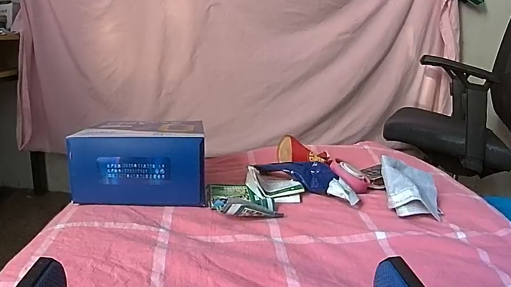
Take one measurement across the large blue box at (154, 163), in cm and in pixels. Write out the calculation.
Physical span ≈ 14.1 cm
Endpoints: (68, 163), (204, 163)
Span in pixels = 204 - 68 = 136 px
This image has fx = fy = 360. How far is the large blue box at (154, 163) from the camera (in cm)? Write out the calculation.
Depth = focal length * physical span / span in pixels = 360 * 14.1 / 136 = 37.3 cm
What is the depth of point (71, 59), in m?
1.294
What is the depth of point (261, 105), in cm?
136.9
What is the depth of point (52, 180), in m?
1.515
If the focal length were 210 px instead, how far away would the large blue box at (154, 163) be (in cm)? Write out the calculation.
Depth = focal length * physical span / span in pixels = 210 * 14.1 / 136 = 21.8 cm
